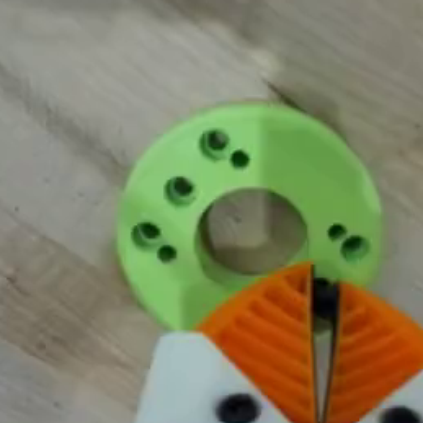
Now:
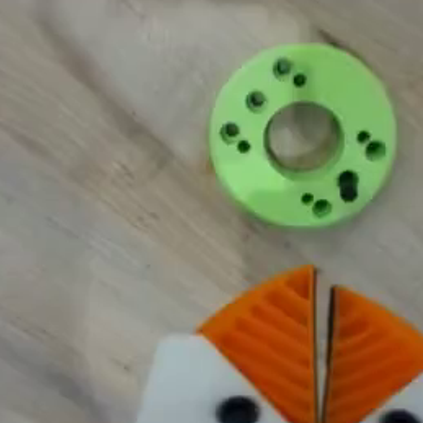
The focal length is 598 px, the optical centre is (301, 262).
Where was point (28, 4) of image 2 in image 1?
out of view
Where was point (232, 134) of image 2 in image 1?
[150, 236]
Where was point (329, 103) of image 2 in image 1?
[284, 189]
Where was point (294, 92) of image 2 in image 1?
[234, 175]
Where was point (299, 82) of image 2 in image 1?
[240, 162]
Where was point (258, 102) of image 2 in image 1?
[185, 190]
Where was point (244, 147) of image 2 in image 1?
[167, 254]
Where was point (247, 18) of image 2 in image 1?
[164, 73]
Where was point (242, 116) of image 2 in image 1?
[162, 210]
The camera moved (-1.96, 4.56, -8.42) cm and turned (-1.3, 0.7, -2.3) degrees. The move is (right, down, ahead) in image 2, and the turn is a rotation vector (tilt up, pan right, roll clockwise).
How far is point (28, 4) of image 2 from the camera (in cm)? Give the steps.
In image 1: out of view, so can't triangulate
Depth ≈ 27.3 cm
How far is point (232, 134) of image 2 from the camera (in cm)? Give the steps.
In image 1: (150, 236)
Lens distortion: small
With the camera's turn undone = (150, 236) rotated by (1.3, -0.7, 2.3) degrees = (143, 216)
Shift in x = 143 − 232 = -89 px
Pixels from centre = 143 − 301 = -158 px
Depth = (focal length × move right − pixels from centre × move ahead) / shift = (598 × (-1.96) − (-158) × (-8.42)) / (-89) = (-1172.08 − 1330.36) / (-89) = -2502.44 / (-89) = 28.1 cm
